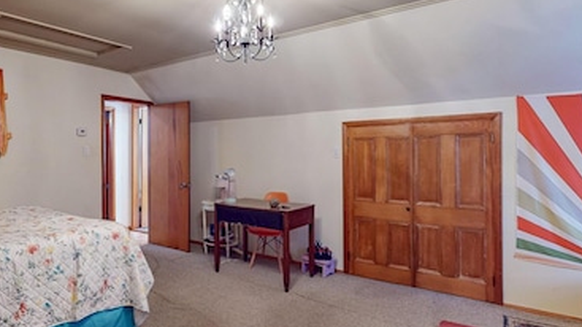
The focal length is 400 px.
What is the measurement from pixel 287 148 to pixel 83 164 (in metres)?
2.51

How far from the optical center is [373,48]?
148 inches

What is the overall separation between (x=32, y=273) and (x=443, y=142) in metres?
3.73

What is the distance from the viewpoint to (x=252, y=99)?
4890 millimetres

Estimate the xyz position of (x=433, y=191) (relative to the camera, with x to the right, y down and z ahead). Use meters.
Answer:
(1.35, 0.27, 4.28)

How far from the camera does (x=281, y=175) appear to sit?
5.10 m

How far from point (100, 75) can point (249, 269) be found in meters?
2.98

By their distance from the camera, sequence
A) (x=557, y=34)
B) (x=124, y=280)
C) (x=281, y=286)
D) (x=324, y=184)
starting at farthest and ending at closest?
1. (x=324, y=184)
2. (x=281, y=286)
3. (x=557, y=34)
4. (x=124, y=280)

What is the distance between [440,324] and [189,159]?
3.52m

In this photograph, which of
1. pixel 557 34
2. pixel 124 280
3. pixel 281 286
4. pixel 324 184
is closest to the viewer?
pixel 124 280

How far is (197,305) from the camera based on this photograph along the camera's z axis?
3437 millimetres

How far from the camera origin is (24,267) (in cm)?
209

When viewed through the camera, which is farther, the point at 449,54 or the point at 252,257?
the point at 252,257

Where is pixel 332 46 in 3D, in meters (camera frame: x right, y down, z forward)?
(0.35, -1.11, 3.88)

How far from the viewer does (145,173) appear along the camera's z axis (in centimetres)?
648

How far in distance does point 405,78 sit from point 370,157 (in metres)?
0.95

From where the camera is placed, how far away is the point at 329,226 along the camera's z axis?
4.79m

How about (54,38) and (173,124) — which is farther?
(173,124)

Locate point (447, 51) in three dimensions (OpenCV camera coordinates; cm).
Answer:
(127, -95, 362)

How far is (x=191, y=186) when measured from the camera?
19.1 feet

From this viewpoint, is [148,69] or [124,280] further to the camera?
[148,69]

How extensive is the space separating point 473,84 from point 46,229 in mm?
3734

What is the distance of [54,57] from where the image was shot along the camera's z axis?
4000 mm
